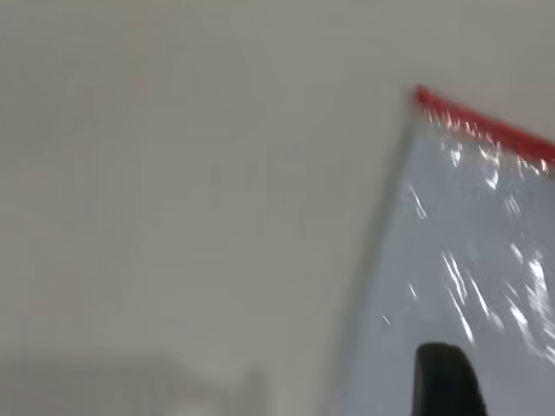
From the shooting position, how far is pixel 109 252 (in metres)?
0.385

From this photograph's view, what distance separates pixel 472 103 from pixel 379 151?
67 millimetres

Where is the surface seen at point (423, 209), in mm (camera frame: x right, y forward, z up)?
(84, 419, -1)

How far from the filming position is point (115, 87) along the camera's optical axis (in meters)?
0.410

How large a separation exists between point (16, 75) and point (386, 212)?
21.1cm

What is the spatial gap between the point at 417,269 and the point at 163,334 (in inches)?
5.61

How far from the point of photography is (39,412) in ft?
1.173

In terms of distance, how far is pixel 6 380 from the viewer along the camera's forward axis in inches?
14.14

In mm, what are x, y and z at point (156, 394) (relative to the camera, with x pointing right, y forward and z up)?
(-60, 369, -93)

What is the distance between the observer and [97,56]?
1.356 feet

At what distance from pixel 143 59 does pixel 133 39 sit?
13 millimetres

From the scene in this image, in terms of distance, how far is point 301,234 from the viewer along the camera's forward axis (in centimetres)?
40.4

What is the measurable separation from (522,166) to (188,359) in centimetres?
22.5

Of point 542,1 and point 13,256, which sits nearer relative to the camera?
point 13,256

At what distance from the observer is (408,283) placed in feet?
1.332

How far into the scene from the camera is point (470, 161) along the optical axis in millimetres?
433

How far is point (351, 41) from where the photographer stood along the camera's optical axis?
44.2cm

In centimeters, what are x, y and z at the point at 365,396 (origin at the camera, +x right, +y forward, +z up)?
(4.6, 38.6, -9.9)

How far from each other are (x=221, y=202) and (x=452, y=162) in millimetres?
138
